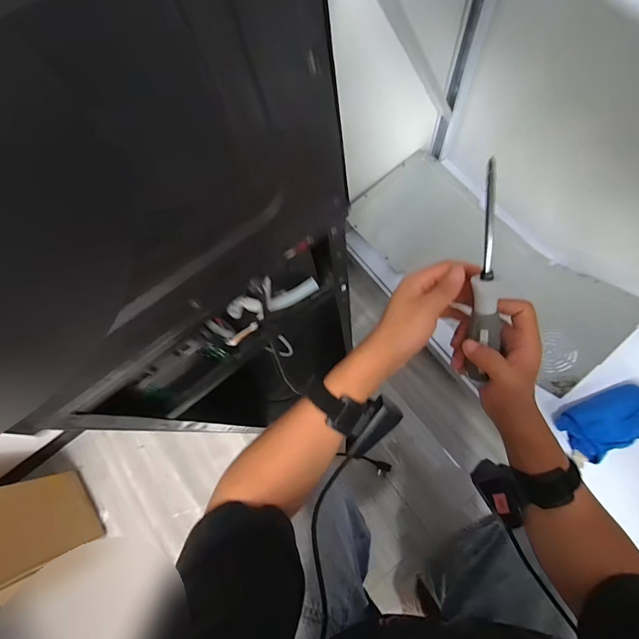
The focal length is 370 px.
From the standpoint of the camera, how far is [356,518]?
607 millimetres

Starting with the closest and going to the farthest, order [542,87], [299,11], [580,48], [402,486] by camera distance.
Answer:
[299,11], [580,48], [542,87], [402,486]

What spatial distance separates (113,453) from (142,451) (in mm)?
80

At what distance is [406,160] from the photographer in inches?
39.25

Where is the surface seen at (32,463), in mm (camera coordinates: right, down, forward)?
(-744, 377, 989)

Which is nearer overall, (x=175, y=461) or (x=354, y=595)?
(x=354, y=595)

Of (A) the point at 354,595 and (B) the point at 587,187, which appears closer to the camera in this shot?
(A) the point at 354,595

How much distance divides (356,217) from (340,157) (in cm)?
70.3

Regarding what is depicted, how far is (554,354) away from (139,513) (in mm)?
1092

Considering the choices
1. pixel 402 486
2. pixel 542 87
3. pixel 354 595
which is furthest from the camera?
pixel 402 486

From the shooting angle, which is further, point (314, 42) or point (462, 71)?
point (462, 71)

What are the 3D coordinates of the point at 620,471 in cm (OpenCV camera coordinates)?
(82.9, 41.9, 94.8)

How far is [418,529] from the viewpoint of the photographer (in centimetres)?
86.9

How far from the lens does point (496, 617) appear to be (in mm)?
492

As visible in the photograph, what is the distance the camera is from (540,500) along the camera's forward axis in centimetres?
35.1

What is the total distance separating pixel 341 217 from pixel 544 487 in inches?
13.07

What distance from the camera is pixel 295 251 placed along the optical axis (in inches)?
14.17

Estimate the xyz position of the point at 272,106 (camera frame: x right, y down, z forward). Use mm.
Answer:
(-28, -131, 236)

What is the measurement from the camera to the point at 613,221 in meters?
0.791

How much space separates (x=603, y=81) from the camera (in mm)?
648

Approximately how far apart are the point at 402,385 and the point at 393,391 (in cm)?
3.2

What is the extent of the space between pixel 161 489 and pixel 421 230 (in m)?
0.978

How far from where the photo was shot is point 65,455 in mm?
1053
